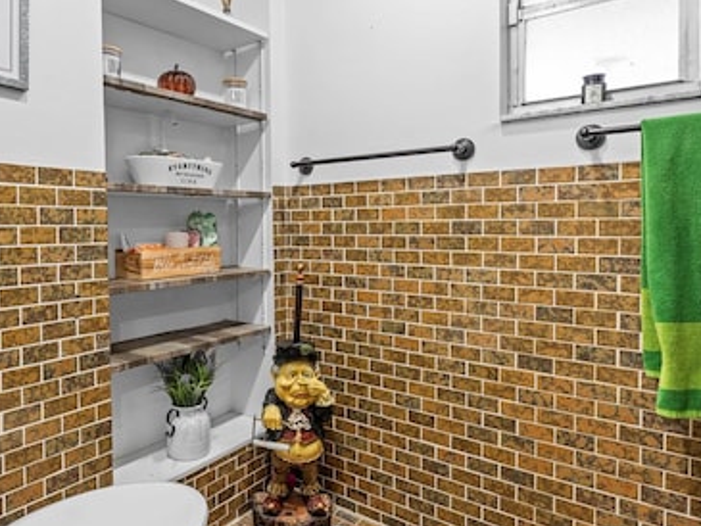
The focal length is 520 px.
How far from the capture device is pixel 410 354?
6.70 feet

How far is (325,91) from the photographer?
216cm

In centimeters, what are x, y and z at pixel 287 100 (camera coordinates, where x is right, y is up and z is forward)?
(-29, 74, 228)

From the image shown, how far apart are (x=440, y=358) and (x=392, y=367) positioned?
203mm

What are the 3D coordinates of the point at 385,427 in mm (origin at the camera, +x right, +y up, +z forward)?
(116, -632, 2132)

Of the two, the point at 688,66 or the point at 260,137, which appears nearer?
the point at 688,66

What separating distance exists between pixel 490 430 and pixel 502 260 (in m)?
0.59

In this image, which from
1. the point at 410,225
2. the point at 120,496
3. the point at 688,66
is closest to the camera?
the point at 120,496

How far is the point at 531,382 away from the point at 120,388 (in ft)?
4.79

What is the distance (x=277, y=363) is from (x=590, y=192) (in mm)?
1227

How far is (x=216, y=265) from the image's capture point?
211 cm

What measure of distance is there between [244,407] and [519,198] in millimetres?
1502

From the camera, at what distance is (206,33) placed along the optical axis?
6.80ft

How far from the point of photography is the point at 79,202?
4.87 feet

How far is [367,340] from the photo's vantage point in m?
2.14

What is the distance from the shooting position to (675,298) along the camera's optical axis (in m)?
1.51

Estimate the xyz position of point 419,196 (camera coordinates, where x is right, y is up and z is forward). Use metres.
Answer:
(0.24, 0.25, 1.97)

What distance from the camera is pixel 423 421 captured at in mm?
2044

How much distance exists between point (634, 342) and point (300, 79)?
156 centimetres

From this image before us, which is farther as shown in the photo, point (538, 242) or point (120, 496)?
point (538, 242)

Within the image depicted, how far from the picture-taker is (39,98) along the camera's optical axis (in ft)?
4.43

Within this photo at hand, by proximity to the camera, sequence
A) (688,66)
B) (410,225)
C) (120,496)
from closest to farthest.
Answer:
1. (120,496)
2. (688,66)
3. (410,225)

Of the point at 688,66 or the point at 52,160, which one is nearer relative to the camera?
the point at 52,160
